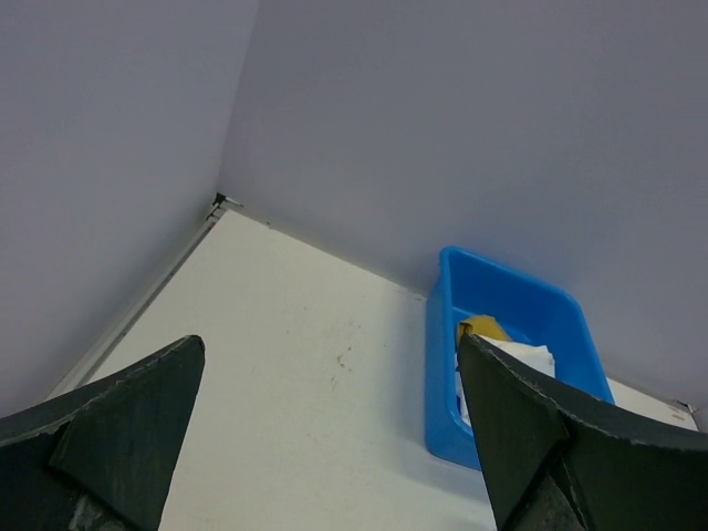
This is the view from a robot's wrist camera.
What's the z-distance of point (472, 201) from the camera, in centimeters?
79 cm
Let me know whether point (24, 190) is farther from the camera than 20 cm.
yes
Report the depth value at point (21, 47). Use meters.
0.29 m
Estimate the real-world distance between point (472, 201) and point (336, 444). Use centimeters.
48 cm
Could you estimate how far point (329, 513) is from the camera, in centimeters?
53 cm
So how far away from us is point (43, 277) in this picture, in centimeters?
43 cm
